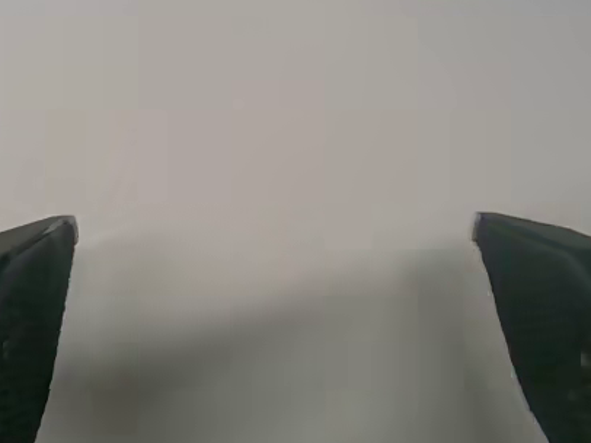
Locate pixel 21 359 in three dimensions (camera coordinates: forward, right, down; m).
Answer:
(0.072, -0.036, 0.018)

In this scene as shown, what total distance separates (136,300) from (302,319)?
0.03m

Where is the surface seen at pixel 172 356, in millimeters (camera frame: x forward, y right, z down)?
(101, -22, 24)

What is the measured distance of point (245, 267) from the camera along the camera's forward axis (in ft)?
0.38

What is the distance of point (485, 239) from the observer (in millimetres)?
100

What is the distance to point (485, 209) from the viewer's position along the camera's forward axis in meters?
0.13

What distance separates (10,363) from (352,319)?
0.06 m

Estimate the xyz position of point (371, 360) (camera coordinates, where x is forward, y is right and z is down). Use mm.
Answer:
(108, 14, 25)

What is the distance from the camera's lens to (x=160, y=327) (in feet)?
0.34

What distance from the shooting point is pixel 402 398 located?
4.06 inches

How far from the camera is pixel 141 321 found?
0.335 feet

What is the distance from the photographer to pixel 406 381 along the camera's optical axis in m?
0.10

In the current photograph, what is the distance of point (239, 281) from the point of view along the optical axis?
0.369 feet

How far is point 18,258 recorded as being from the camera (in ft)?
0.24
